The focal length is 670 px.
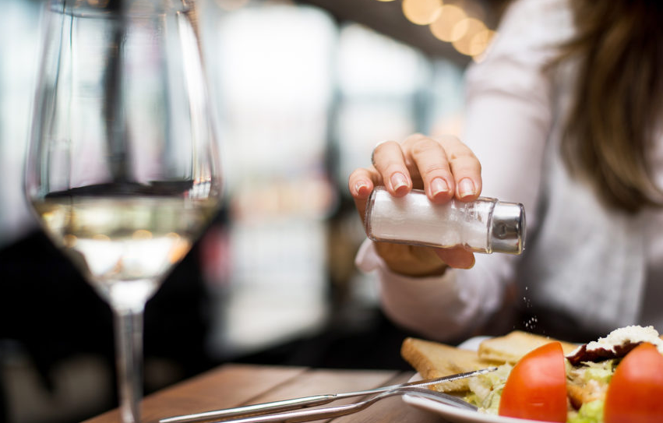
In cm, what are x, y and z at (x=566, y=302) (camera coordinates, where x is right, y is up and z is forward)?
(41, -16, 115)

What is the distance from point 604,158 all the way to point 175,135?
3.03ft

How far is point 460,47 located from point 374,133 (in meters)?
1.40

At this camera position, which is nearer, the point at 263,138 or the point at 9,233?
the point at 9,233

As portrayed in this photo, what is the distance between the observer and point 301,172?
4898mm

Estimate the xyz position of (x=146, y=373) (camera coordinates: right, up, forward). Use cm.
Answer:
(-72, -63, 263)

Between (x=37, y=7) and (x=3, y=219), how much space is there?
0.81 m

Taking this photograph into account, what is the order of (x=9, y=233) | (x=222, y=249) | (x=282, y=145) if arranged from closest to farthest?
(x=9, y=233) → (x=222, y=249) → (x=282, y=145)

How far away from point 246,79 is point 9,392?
2469 mm

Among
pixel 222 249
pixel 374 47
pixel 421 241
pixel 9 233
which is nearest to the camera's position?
pixel 421 241

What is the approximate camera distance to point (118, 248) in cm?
35

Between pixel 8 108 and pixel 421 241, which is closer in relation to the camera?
pixel 421 241

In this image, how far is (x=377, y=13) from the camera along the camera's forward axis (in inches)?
218

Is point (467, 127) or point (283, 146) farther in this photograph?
point (283, 146)

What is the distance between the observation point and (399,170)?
0.55 meters

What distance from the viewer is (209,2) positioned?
3.83 metres

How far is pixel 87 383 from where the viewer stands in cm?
244

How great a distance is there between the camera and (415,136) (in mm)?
671

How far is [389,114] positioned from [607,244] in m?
5.36

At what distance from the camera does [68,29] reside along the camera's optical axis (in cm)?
36

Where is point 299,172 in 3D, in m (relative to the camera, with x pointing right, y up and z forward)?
(-0.23, 0.28, 4.87)

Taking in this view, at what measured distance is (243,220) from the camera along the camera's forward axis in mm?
4137

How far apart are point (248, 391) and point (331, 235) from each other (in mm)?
4549
